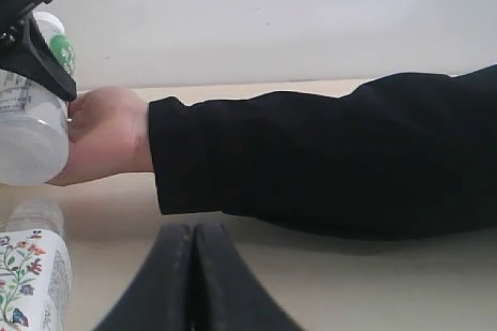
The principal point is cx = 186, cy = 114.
[request] how far away is the label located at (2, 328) from the gripper's fingertips in x, y and z? use meters and camera axes x right, y forward, z up, measuring from the fingertips.
[reply] (-0.096, 0.155, -0.077)
